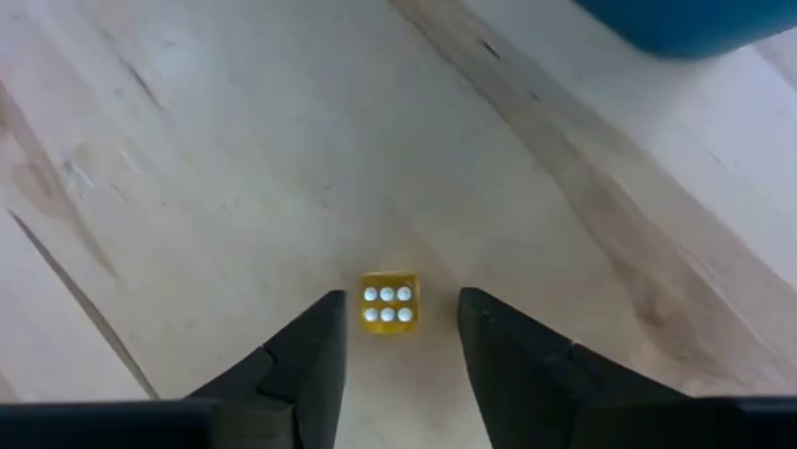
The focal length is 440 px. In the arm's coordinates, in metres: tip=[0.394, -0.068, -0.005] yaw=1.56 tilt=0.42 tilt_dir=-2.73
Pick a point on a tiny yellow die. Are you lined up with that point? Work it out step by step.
Tiny yellow die: at (390, 303)
Spot straight below the gripper: (414, 312)
Error right in the picture: about -0.005 m
Error up in the picture: about 0.003 m
Picture right, in the arm's axes = (cos(yaw), sin(yaw)) = (cos(1.56), sin(1.56)) = (0.011, 1.000)
Picture up, in the arm's axes = (-sin(yaw), cos(yaw)) = (-1.000, 0.011)
Move = error right * picture right + error up * picture up = -0.005 * (0.011, 1.000) + 0.003 * (-1.000, 0.011) = (-0.003, -0.005) m
New position = tip + move = (0.394, -0.068) + (-0.003, -0.005) = (0.391, -0.073) m
Length of the move = sqrt((-0.003)^2 + (-0.005)^2) = 0.006 m
Lined up (within 0.02 m)? 0.006 < 0.02, so yes
